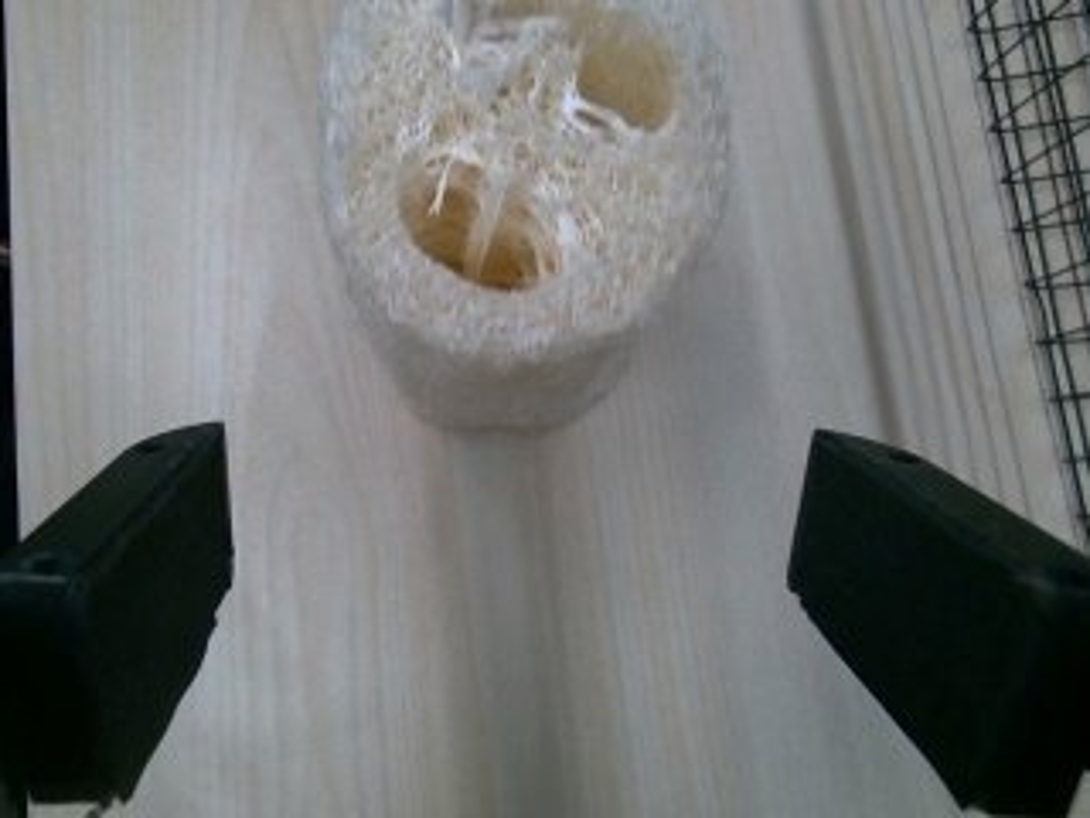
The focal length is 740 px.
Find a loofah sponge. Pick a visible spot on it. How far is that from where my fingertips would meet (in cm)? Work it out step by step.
Where the fingertips would meet: at (496, 451), depth ≈ 11.2 cm
Loofah sponge: at (526, 114), depth ≈ 10.1 cm
Ahead = object depth - fingertip depth = 10.1 - 11.2 = -1.1 cm
Right of the fingertips ≈ 0.3 cm
Down from the fingertips ≈ -4.7 cm
Distance = √(ahead² + right² + down²) = √((-1.1)² + 0.3² + (-4.7)²) = 4.8 cm
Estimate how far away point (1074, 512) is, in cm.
16.6
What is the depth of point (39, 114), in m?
0.192
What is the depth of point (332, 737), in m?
0.169
